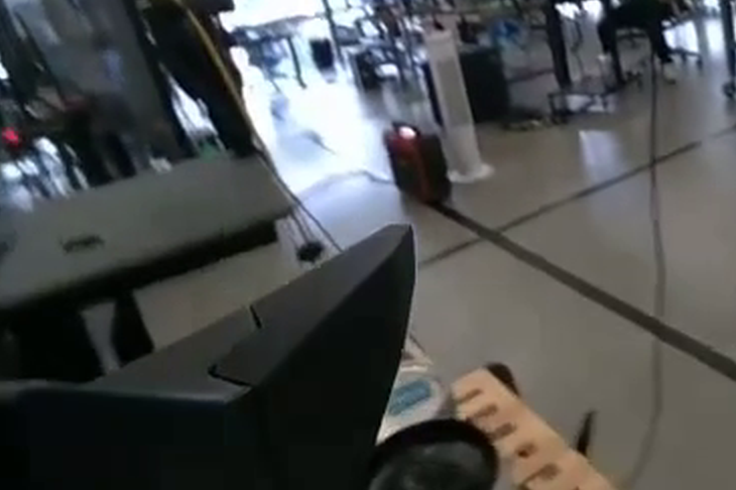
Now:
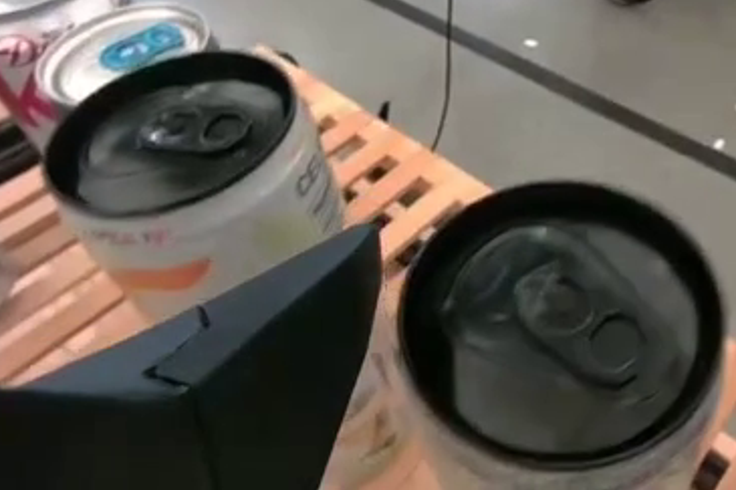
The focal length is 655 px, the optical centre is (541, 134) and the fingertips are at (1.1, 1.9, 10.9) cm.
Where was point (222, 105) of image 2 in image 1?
[453, 460]
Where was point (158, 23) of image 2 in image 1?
[419, 373]
